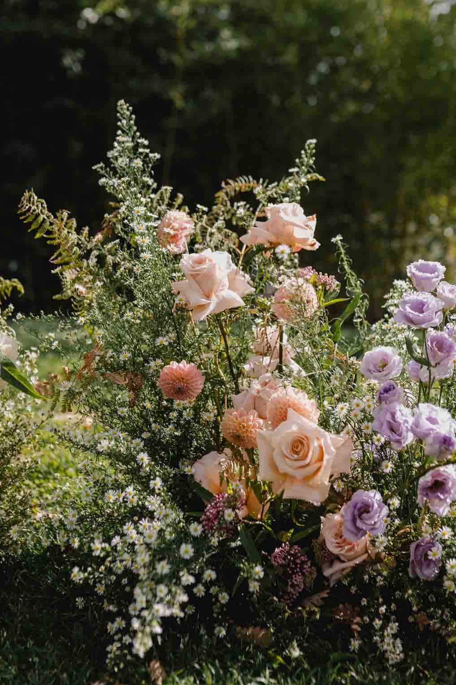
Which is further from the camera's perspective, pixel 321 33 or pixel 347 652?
pixel 321 33

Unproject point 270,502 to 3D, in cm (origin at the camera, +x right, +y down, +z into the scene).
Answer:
(13, 47, 230)

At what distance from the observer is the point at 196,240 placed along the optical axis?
109 inches

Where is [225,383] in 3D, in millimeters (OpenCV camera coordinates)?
(-7, 128, 2480)

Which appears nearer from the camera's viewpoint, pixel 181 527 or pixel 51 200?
pixel 181 527

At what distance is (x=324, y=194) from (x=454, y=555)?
6055 millimetres

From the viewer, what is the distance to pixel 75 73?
702cm

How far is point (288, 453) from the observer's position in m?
2.00

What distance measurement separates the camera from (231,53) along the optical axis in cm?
713

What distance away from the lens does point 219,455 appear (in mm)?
2307

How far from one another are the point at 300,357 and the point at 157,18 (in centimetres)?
557

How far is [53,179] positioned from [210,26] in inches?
82.4

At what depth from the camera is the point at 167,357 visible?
7.94 ft

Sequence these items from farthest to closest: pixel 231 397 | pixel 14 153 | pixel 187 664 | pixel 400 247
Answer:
1. pixel 400 247
2. pixel 14 153
3. pixel 231 397
4. pixel 187 664

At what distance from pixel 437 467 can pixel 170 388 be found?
2.52 ft

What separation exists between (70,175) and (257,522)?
5715mm

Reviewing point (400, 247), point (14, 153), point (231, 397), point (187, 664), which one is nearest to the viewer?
point (187, 664)

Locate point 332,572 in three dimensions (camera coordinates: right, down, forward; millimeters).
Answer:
(294, 639, 2188)

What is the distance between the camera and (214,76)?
7329mm

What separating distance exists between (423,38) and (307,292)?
6508 mm

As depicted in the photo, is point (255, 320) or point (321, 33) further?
point (321, 33)

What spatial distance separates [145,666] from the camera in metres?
2.01

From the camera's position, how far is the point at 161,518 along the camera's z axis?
2.14 meters
